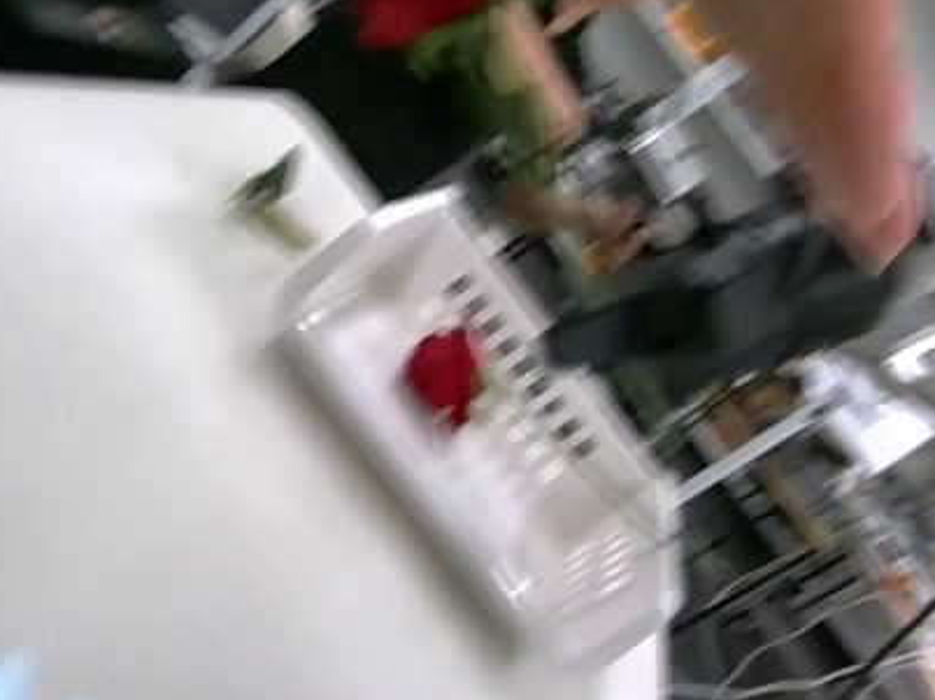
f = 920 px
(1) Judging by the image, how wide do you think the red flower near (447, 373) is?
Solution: 6.4 centimeters.
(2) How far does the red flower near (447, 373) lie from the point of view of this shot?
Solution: 75.5 centimeters.
